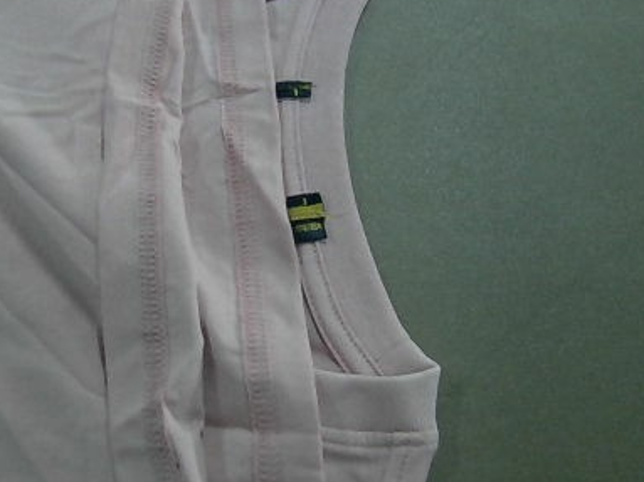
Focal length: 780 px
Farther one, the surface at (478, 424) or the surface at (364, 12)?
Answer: Farther: the surface at (364, 12)
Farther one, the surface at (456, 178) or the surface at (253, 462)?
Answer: Farther: the surface at (456, 178)
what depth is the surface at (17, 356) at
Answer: Around 23.6 cm.
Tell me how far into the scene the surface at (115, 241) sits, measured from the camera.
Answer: Around 24.7 cm.
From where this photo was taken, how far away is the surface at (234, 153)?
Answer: About 26.7 cm.
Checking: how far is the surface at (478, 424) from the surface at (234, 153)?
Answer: I get 11.8 cm.
